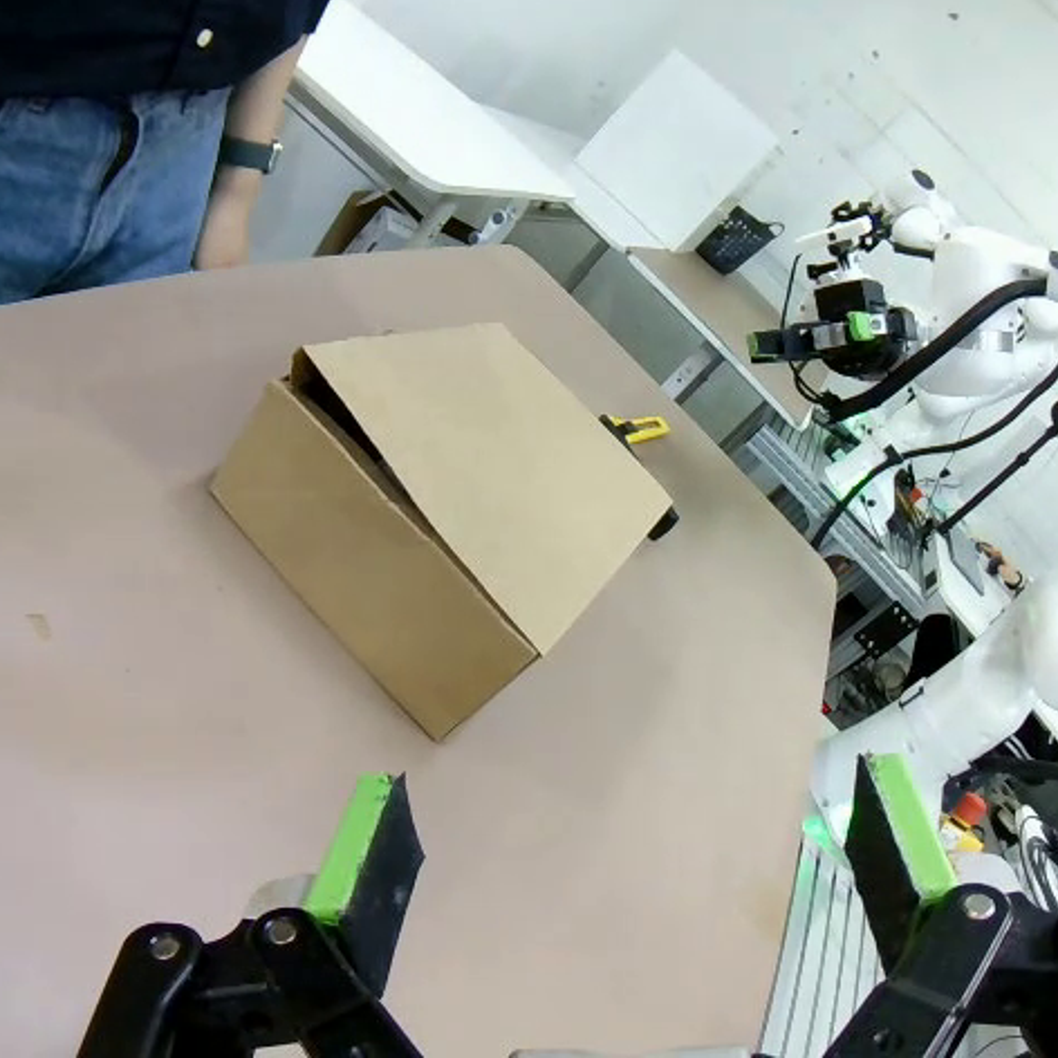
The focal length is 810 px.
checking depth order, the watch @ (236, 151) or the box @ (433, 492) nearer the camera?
The box sits closer.
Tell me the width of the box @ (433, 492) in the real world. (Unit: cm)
About 19.2 cm.
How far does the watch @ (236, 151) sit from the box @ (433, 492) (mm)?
About 483 mm, straight-line.
